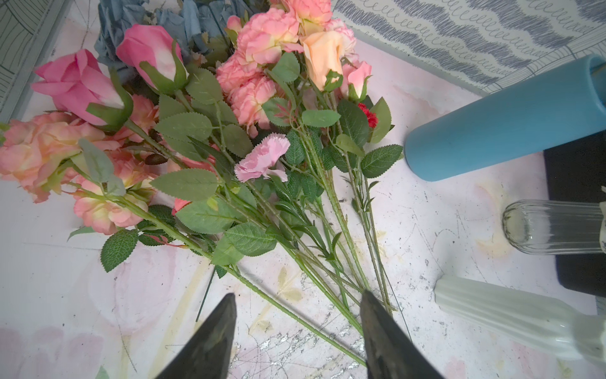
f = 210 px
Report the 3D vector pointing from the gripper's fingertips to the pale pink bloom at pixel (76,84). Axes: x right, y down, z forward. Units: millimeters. (-167, -121, 64)
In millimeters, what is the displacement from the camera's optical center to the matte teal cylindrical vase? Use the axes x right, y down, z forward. (261, -72, 219)
